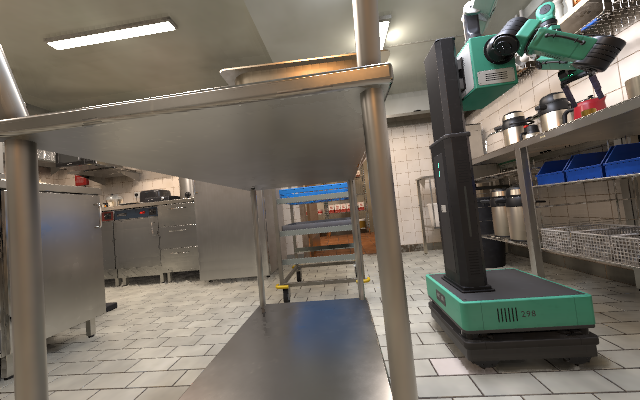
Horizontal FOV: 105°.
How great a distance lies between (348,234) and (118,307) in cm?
455.7

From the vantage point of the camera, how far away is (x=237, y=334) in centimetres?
77.0

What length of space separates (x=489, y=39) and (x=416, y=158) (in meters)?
2.237

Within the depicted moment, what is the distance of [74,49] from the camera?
244.1 cm

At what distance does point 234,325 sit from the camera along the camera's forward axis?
1.454 metres

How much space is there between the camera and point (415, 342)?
1.089m

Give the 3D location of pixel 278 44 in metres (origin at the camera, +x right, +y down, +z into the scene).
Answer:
(-0.345, -1.292, 2.050)

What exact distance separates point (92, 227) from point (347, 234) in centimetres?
494.8

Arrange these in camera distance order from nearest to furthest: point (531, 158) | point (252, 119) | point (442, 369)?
point (252, 119), point (442, 369), point (531, 158)

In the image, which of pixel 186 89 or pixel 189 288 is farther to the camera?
pixel 186 89

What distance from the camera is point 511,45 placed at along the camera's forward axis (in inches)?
34.31

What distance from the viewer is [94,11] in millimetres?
2046

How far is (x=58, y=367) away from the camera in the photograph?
1.180 metres

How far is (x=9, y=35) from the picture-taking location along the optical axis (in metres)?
2.200

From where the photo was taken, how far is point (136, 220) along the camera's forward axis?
8.946ft

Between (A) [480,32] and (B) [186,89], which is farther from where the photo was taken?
(B) [186,89]

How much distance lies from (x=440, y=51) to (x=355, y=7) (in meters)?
1.030

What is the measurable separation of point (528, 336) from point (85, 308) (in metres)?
2.150

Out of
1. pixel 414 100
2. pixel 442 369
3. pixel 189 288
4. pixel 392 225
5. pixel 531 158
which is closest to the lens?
pixel 392 225

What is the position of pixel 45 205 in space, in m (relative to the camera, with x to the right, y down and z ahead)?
(-1.414, 0.028, 1.271)

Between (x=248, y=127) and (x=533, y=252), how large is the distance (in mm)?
1702

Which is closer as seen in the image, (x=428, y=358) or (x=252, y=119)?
(x=252, y=119)

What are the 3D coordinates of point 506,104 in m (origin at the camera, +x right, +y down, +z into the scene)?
(1.778, -0.910, 2.352)
